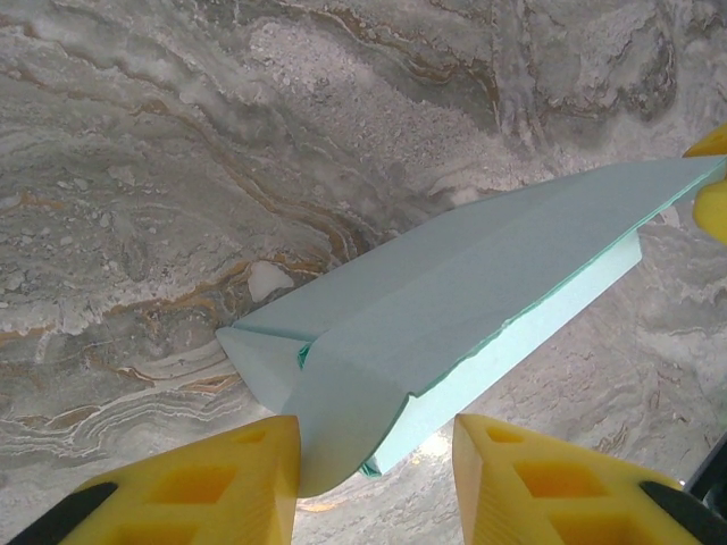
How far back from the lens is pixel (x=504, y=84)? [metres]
0.304 metres.
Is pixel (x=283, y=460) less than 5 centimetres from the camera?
Nope.
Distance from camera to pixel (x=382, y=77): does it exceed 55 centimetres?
Nope.
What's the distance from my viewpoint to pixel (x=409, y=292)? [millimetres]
131 millimetres.
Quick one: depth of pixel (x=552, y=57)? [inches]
13.1 inches.
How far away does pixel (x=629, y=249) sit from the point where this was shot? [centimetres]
17.9 centimetres.
